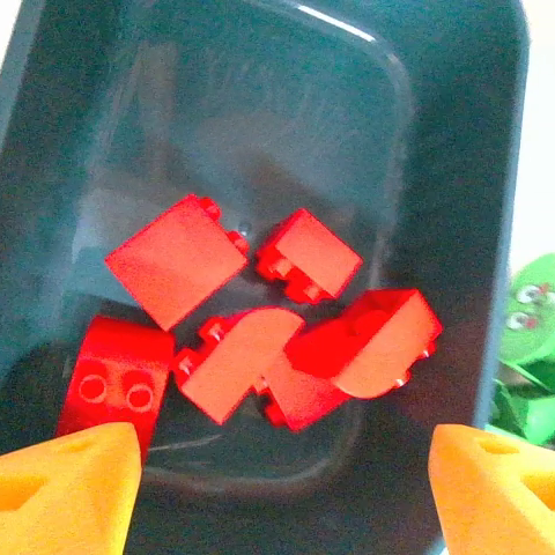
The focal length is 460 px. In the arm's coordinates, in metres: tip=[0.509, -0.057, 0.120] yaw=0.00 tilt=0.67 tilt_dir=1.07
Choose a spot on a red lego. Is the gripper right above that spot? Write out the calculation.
Red lego: at (183, 257)
Going straight down, the gripper lands at: (211, 400)
Offset right in the image ≈ -0.011 m
Offset up in the image ≈ 0.049 m
Image right, in the arm's axes = (cos(yaw), sin(yaw)) = (cos(0.00), sin(0.00)) = (1.000, 0.000)
Image up, in the arm's axes = (-sin(yaw), cos(yaw)) = (0.000, 1.000)
Move = offset right × image right + offset up × image up = -0.011 × (1.000, 0.000) + 0.049 × (0.000, 1.000) = (-0.011, 0.049) m
Goal = tip + move = (0.509, -0.057) + (-0.011, 0.049) = (0.498, -0.008) m
Length of the move = √((-0.011)² + 0.049²) = 0.050 m
Lined up (within 0.02 m)? 0.050 ≥ 0.02, so no
